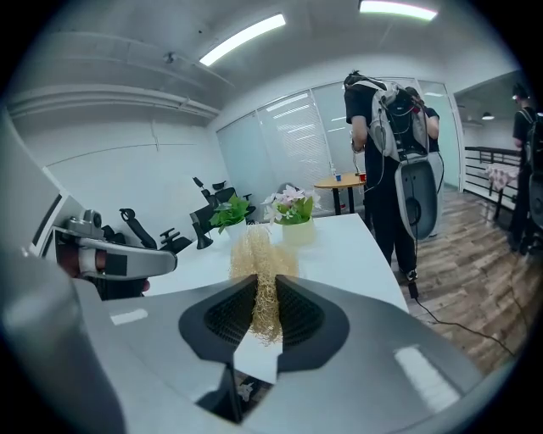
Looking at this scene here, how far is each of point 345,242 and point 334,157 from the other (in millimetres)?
2111

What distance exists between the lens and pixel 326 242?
15.56 inches

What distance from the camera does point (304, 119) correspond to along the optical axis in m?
1.899

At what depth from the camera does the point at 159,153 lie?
5.175 ft

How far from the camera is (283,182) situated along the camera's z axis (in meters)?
2.430

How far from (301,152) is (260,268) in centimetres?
239.1

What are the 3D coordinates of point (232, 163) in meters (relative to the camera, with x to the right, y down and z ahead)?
(-0.861, -1.127, 2.701)

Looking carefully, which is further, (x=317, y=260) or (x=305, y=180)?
(x=305, y=180)

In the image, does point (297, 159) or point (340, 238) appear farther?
point (297, 159)

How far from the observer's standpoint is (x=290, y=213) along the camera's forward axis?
394 millimetres

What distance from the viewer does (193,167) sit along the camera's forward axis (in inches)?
85.78

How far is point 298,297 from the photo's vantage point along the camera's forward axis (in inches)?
2.78

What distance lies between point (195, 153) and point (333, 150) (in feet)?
8.570

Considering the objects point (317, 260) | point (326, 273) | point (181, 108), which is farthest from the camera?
point (181, 108)

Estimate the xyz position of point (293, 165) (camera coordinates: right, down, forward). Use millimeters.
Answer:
(418, -880, 2261)

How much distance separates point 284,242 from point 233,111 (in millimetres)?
2940

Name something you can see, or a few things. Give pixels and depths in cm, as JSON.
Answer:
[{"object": "straw-coloured scrubber", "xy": [259, 258], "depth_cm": 10.7}]

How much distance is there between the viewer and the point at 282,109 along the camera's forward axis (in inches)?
76.27
